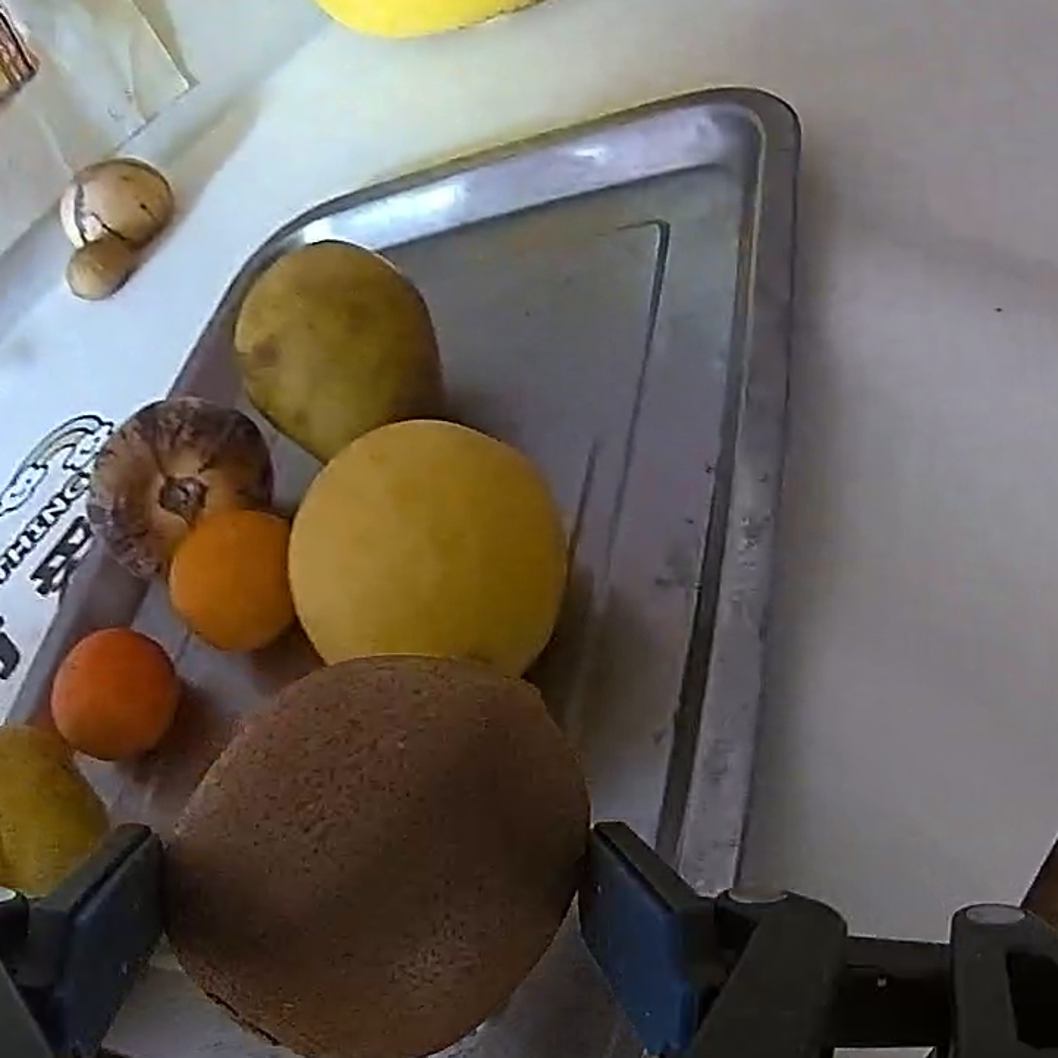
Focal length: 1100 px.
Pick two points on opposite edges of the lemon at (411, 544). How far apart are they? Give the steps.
Real span ≈ 5.5 cm
Edges: (292, 535), (569, 556)
Apparent span = √((569 - 292)² + (556 - 535)²) = 278 px
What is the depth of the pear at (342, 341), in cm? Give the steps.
Real span ≈ 5.0 cm
Edges: (243, 381), (428, 307)
Apparent span = √((428 - 243)² + (381 - 307)²) = 199 px
Depth = focal length · real span / apparent span = 1100 · 5.0 / 199 = 27.6 cm
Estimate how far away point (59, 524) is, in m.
0.367
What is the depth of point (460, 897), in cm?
12.5
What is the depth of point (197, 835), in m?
0.131
